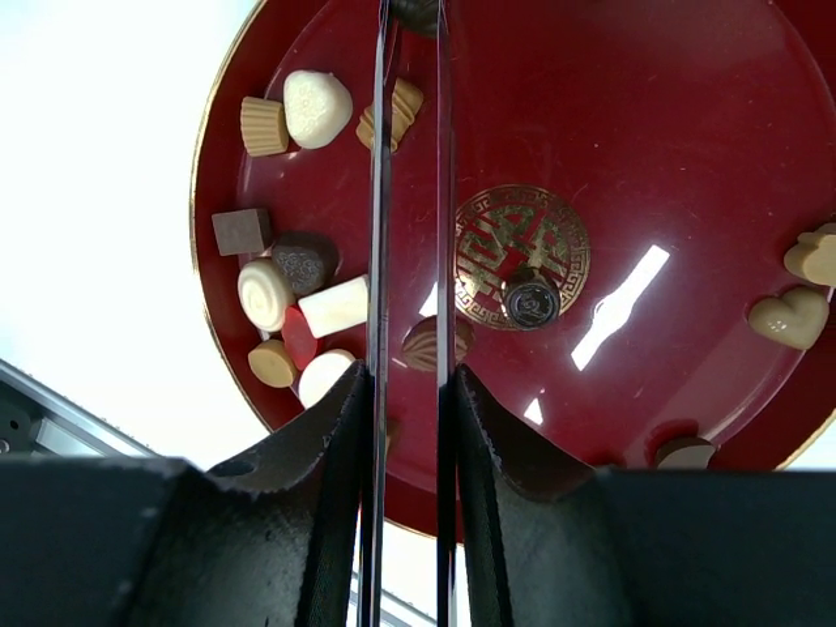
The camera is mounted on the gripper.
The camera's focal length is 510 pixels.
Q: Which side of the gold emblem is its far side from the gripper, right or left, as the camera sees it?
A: right
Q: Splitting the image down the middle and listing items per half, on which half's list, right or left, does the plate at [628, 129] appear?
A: right
